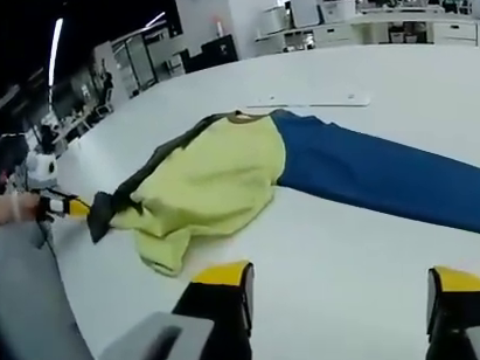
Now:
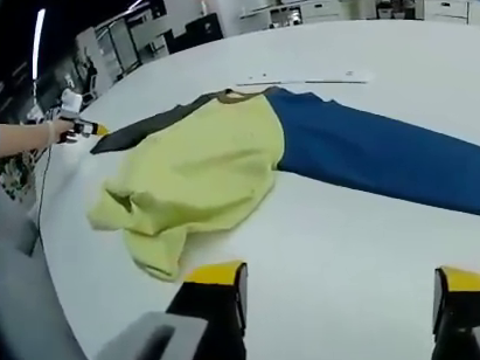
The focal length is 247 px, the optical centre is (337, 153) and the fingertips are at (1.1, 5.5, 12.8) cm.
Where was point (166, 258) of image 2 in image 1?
[171, 256]
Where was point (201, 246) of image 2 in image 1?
[203, 246]
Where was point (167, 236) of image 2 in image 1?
[173, 238]
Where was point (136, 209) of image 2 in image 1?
[146, 213]
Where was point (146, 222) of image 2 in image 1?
[156, 225]
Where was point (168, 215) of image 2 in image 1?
[175, 219]
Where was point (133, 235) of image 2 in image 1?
[143, 235]
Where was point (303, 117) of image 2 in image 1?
[304, 138]
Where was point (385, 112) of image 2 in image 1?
[382, 134]
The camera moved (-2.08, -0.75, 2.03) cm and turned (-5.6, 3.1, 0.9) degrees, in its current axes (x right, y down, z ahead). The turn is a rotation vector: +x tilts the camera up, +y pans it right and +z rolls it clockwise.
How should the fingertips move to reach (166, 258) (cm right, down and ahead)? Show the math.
Match in image 1: (171, 256)
Lens distortion: too large to triangulate
Estimated depth ≈ 18.3 cm
Right of the camera ≈ -16.7 cm
Down from the camera ≈ 10.2 cm
Offset = (right, down, depth) - fingertips = (-16.7, 10.2, 18.3) - (1.1, 5.5, 12.8) = (-17.8, 4.7, 5.5) cm
Between the fingers? no
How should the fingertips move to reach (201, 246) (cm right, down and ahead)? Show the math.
Match in image 1: (203, 246)
Lens distortion: too large to triangulate
Estimated depth ≈ 20.4 cm
Right of the camera ≈ -13.3 cm
Down from the camera ≈ 9.1 cm
Offset = (right, down, depth) - fingertips = (-13.3, 9.1, 20.4) - (1.1, 5.5, 12.8) = (-14.4, 3.6, 7.6) cm
Between the fingers? no
